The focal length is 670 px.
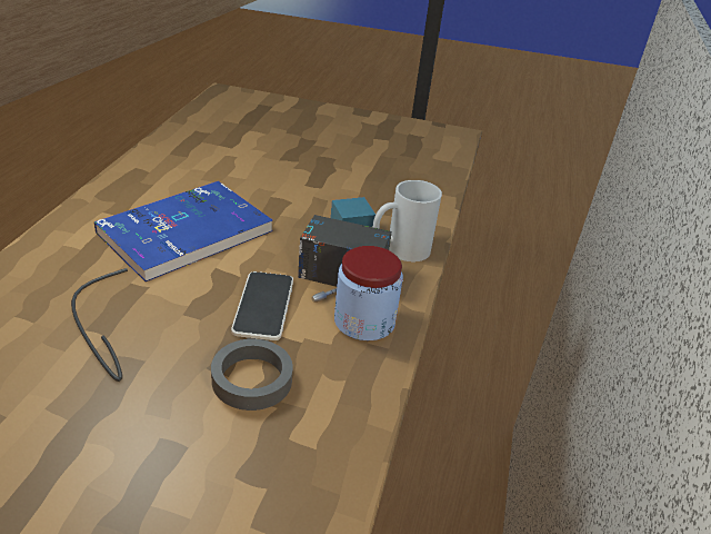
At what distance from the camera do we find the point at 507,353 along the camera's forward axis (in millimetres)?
2314

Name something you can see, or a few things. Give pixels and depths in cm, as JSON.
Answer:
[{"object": "jar", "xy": [368, 293], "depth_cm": 87.5}, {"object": "book", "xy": [181, 229], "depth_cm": 107.0}]

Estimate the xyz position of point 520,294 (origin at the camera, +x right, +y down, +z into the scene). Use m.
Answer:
(0.624, 0.103, 2.594)

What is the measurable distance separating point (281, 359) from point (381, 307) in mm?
150

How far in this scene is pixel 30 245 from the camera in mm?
1035

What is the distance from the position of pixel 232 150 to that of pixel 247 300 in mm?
498

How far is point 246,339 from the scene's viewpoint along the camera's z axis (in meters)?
0.873

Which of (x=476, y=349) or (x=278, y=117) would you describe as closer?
(x=278, y=117)

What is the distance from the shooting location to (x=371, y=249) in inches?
36.27

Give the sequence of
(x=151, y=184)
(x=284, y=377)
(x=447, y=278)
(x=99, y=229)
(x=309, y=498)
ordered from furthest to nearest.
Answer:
1. (x=447, y=278)
2. (x=151, y=184)
3. (x=99, y=229)
4. (x=284, y=377)
5. (x=309, y=498)

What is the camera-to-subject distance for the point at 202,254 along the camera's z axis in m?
1.045

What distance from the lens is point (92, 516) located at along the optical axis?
672 millimetres

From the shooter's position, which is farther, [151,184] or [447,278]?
[447,278]

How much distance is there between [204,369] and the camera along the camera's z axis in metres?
0.855

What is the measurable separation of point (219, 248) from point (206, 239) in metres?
0.026

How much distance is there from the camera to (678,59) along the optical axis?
3.549ft

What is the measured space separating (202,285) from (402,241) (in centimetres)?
32.3

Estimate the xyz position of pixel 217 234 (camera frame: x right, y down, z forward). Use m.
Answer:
(-0.223, -0.053, 1.069)
